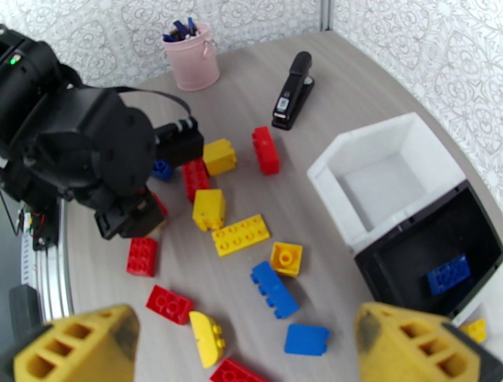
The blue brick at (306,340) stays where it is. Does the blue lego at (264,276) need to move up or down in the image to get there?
down
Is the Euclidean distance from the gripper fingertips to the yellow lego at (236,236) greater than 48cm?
no
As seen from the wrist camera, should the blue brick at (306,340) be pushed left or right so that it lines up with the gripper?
left
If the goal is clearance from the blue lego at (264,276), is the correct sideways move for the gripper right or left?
left
